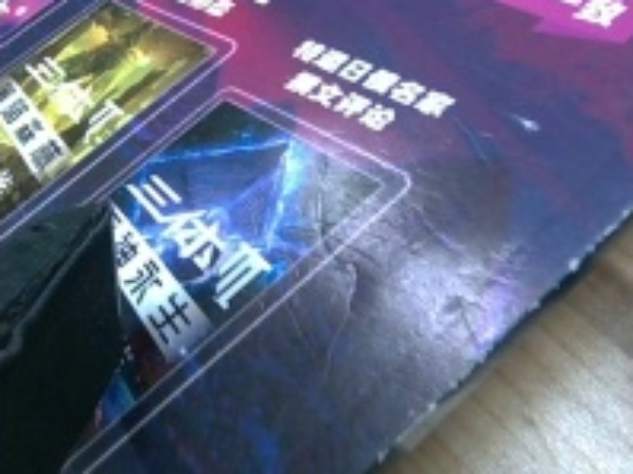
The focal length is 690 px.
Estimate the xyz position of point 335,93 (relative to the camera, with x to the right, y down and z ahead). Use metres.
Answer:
(0.003, -0.022, 0.102)

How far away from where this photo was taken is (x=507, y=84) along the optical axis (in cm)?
9.5

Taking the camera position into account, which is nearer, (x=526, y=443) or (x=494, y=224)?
(x=494, y=224)

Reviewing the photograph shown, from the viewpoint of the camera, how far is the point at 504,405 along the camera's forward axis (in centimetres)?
11.0

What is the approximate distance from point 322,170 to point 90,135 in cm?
4.7

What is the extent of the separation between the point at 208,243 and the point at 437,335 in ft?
0.112

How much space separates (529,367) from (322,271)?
0.143 feet

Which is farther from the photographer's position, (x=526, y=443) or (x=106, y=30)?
(x=106, y=30)

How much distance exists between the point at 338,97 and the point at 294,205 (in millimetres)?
19

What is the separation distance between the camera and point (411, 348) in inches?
3.24

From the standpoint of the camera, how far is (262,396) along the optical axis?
0.084m

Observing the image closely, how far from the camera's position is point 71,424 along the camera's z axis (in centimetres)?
7.9

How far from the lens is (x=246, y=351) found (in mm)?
87

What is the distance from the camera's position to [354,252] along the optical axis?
0.294 feet

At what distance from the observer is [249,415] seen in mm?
84

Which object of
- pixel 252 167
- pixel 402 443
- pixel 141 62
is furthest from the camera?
pixel 141 62

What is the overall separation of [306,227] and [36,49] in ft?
0.273

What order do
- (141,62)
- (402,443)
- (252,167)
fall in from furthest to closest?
(141,62) > (252,167) > (402,443)

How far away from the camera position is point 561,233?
0.084 m

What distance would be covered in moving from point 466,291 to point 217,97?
0.059m

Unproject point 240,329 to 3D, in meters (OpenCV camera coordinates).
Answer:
(-0.010, 0.012, 0.089)

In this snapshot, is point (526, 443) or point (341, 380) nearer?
point (341, 380)

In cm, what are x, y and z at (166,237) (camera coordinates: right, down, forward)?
(-2.1, 0.0, 9.8)
